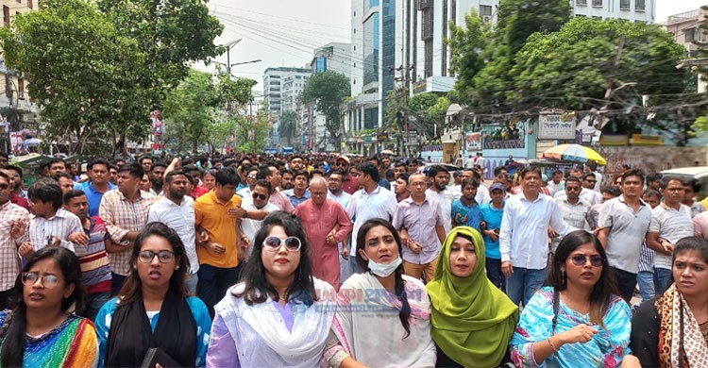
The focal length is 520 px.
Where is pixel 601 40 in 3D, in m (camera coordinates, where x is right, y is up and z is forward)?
(3.19, 1.86, 6.65)

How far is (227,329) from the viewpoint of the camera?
8.13ft

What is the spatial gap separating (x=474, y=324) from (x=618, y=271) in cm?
335

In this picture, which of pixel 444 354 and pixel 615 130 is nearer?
pixel 444 354

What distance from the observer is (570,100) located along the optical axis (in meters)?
6.55

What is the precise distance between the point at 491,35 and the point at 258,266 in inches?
326

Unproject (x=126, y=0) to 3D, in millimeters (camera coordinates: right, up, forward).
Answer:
(-7844, 6343, 17828)

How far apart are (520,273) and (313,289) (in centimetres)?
341

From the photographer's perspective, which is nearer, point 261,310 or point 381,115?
point 261,310

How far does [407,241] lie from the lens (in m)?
5.74

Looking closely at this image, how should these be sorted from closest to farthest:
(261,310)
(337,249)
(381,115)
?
(261,310) < (337,249) < (381,115)

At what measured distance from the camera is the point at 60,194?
432cm

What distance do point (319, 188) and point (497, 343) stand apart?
3.36m

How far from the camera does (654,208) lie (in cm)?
596

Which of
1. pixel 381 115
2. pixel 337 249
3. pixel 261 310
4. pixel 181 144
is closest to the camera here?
pixel 261 310

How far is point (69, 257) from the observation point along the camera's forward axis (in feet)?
8.49

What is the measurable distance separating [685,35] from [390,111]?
85.0 feet

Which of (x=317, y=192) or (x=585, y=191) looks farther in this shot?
(x=585, y=191)

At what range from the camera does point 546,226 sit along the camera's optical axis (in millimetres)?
5383

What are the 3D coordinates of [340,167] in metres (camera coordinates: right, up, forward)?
(-0.29, 0.35, 10.93)

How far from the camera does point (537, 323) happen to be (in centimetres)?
273

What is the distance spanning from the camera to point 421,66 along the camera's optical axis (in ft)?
217

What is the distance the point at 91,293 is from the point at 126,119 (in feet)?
40.4
